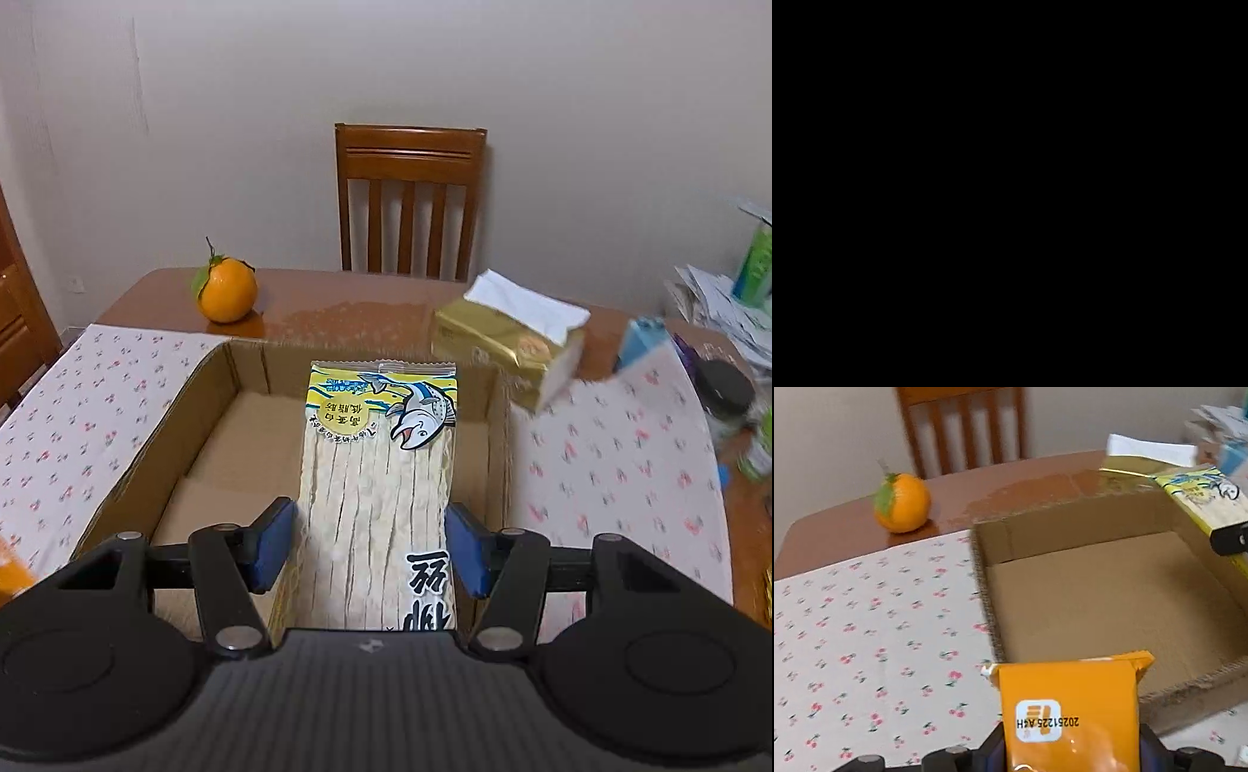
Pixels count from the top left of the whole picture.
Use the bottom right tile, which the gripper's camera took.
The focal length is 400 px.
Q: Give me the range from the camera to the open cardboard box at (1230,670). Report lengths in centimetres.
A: Depth: 24 centimetres.
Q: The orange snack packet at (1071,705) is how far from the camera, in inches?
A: Its depth is about 5 inches.
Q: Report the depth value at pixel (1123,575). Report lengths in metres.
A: Pixel (1123,575) sits about 0.42 metres away.
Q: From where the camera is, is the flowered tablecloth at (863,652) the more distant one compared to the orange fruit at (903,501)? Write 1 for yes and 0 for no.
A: 0
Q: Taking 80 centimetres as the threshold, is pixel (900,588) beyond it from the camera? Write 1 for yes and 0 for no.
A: 0
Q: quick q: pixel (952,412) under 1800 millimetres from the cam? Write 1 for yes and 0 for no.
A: 1
